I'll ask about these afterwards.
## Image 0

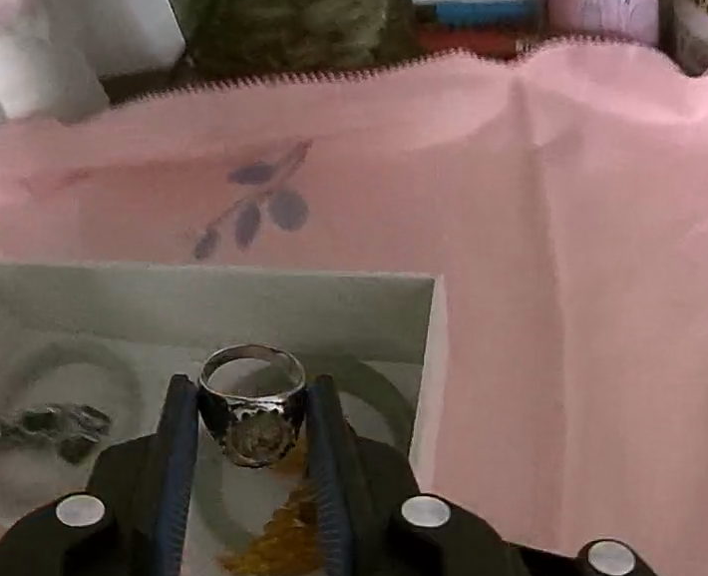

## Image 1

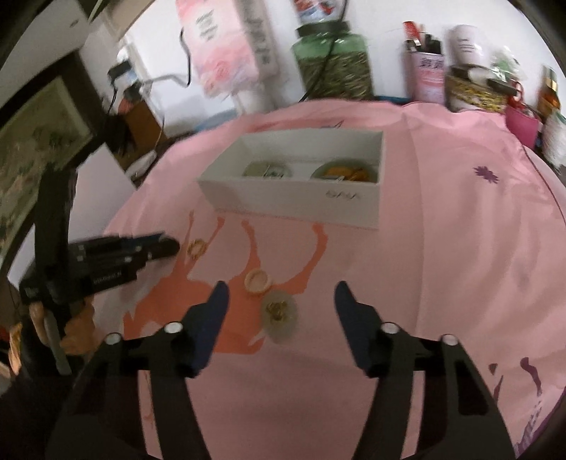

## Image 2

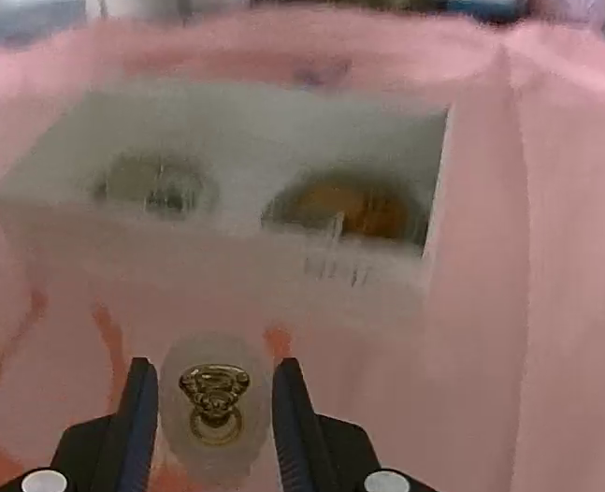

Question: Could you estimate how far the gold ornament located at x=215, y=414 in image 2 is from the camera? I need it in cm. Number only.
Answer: 11.9

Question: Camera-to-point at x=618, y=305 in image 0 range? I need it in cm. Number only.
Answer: 20.1

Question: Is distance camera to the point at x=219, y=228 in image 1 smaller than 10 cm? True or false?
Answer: false

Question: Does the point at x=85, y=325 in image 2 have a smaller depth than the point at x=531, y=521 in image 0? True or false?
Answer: false

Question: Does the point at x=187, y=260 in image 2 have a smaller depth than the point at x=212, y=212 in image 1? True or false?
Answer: true

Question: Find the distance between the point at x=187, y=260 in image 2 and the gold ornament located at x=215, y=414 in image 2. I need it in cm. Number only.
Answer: 9.6

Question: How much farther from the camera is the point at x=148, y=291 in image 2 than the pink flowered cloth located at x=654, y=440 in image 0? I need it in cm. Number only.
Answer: 5.9

